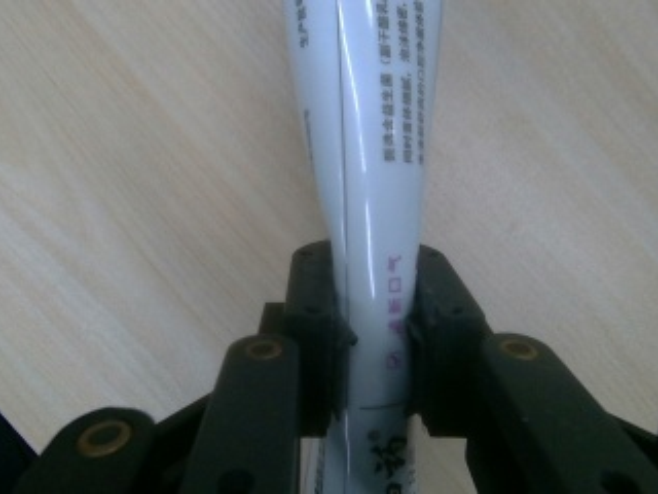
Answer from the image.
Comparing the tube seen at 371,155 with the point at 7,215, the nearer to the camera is the tube seen at 371,155.
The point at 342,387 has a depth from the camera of 7.8 cm.
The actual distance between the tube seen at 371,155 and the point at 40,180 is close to 12.7 cm.
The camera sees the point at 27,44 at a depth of 14.4 cm.
